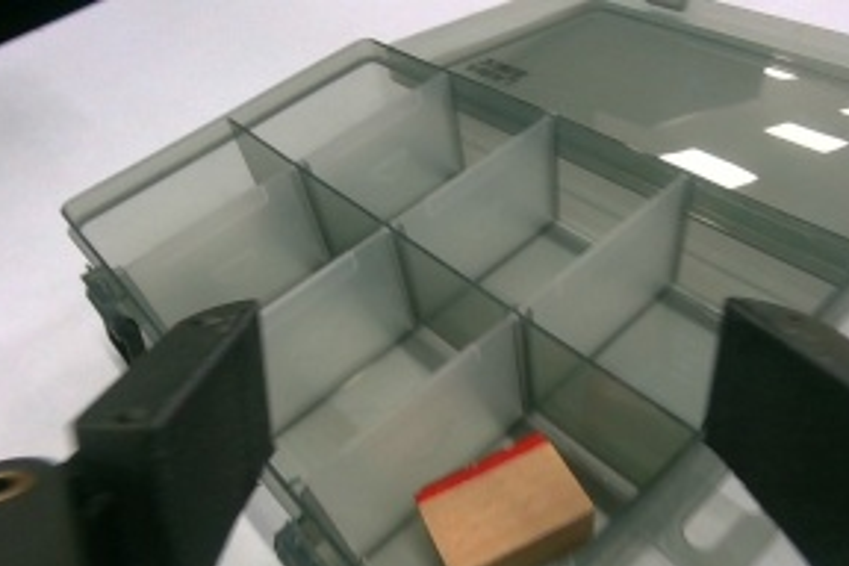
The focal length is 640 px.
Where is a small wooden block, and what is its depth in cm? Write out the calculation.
Position in the image: (508, 508)
Opposite edges: (438, 549), (575, 481)
Size in the image = sqrt((575 - 438)**2 + (549 - 481)**2) = 153 px
True size ~ 3.4 cm
Depth = focal length * true size / size in the image = 640 * 3.4 / 153 = 14.2 cm
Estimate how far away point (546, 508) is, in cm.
14.2
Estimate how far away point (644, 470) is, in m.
0.15
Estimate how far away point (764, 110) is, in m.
0.25
